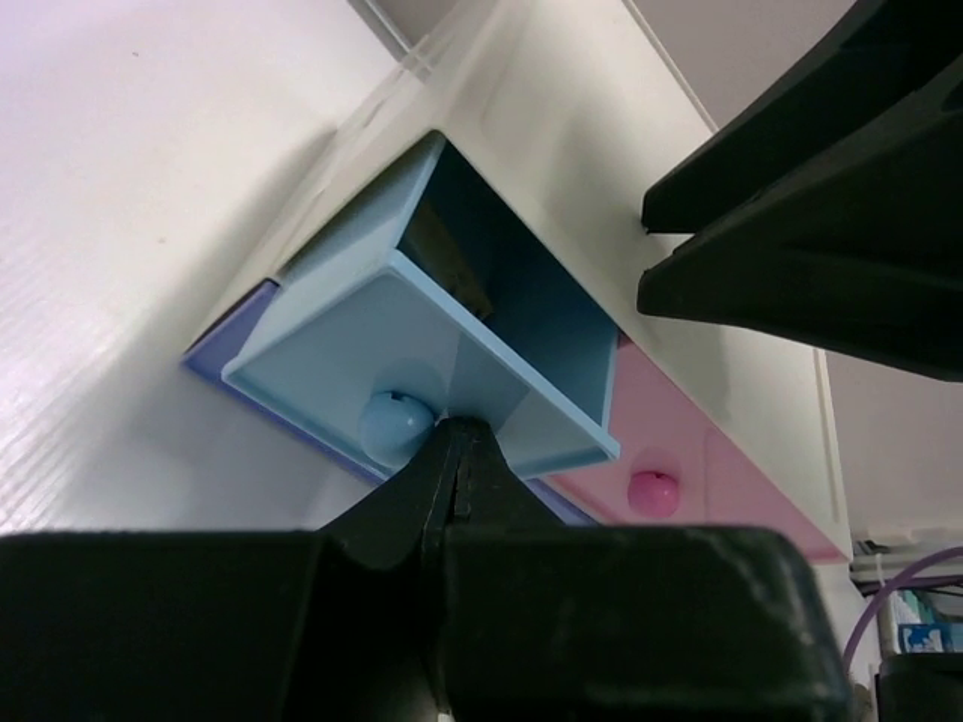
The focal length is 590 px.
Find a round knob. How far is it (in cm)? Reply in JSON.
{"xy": [396, 421], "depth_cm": 13.6}
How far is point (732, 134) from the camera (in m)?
0.17
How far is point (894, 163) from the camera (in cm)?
11.8
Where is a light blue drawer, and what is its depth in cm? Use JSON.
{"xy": [363, 324], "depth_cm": 12.2}
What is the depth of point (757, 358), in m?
0.23
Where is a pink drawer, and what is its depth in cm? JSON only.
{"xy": [680, 473], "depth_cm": 21.0}
